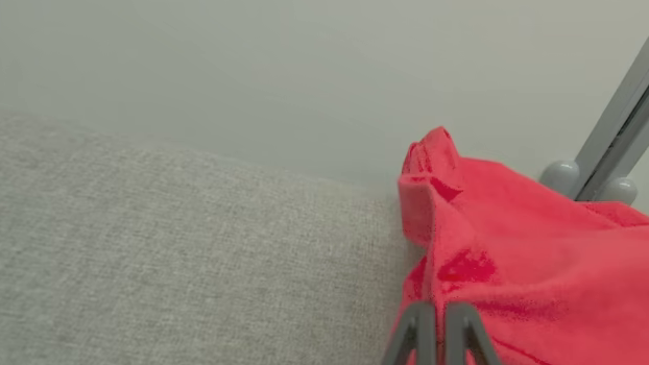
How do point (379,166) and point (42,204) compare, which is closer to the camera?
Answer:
Point (42,204) is nearer.
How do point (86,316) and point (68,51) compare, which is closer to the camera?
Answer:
Point (86,316) is nearer.
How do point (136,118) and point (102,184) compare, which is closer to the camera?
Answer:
Point (102,184) is nearer.
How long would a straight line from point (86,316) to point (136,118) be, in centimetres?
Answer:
Straight line: 46.8 centimetres.
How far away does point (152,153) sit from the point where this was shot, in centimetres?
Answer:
The camera is 24.5 centimetres from point (152,153).
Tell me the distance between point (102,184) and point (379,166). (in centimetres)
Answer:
Close to 39.8 centimetres.
